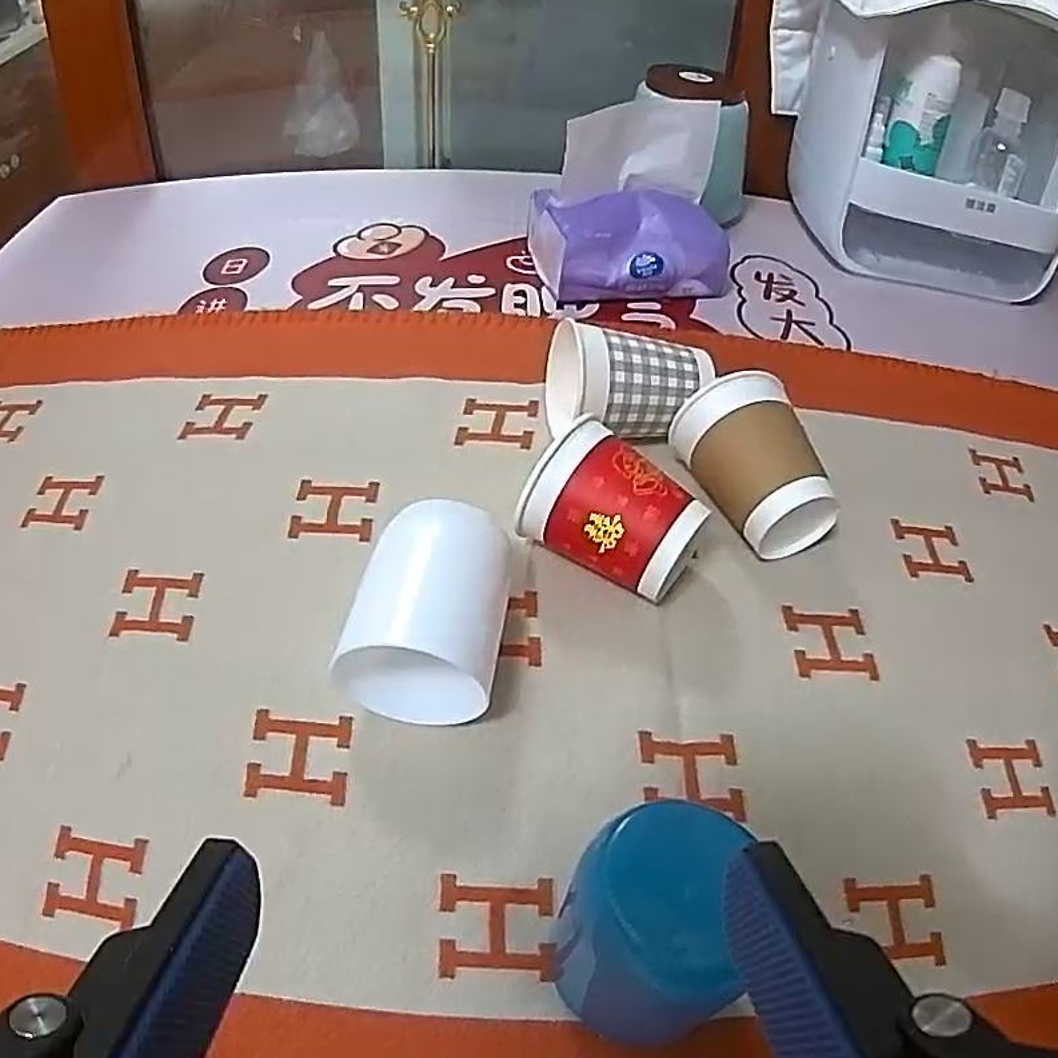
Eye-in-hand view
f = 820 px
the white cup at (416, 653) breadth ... 0.068m.
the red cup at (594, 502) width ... 0.085m.
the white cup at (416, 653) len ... 0.107m.
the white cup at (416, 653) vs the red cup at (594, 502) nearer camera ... The white cup.
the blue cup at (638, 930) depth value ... 0.230m.
